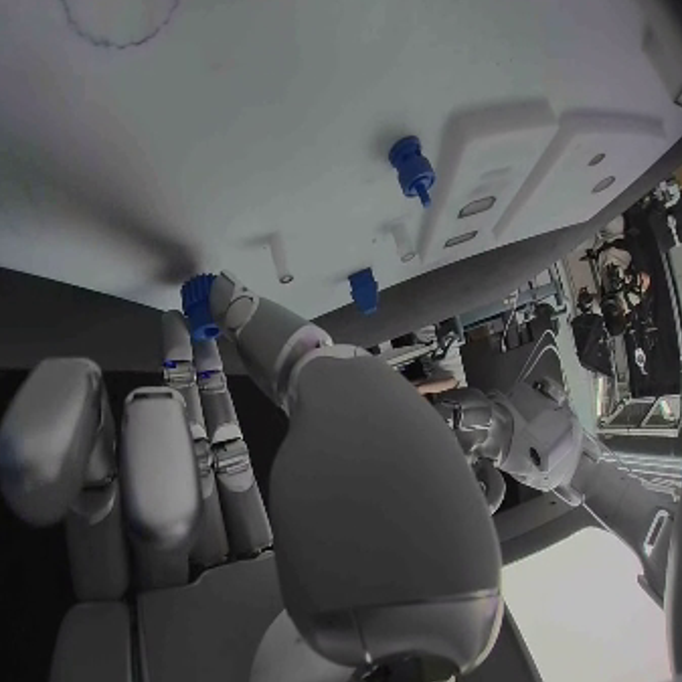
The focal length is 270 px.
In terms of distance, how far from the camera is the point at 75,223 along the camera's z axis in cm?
5.8

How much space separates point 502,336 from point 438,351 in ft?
1.213

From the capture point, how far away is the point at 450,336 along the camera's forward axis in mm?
1395

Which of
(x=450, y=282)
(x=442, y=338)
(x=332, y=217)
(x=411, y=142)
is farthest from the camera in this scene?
(x=442, y=338)

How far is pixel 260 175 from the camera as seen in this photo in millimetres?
88

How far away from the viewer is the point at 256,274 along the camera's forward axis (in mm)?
149

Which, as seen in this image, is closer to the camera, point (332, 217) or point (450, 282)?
point (332, 217)

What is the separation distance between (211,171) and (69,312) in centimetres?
10.3

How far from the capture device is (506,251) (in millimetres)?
294

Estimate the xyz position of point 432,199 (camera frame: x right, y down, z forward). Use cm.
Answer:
(5.0, -6.1, 14.1)

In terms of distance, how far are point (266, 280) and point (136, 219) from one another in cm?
9.0

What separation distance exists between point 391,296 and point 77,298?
0.944ft

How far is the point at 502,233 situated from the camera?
7.89 inches

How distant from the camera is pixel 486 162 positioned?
4.35 inches

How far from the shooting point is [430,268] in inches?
9.73

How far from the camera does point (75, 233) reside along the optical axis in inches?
2.41

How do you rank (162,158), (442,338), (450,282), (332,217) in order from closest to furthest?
(162,158) < (332,217) < (450,282) < (442,338)

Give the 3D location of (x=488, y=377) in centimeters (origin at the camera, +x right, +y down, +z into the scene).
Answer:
(78.8, 12.6, 136.8)

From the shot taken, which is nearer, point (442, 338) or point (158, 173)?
point (158, 173)

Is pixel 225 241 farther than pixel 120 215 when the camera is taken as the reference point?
Yes

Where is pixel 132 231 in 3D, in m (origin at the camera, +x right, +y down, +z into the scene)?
(-0.072, -0.035, 0.077)

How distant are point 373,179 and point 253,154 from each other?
2.16 inches
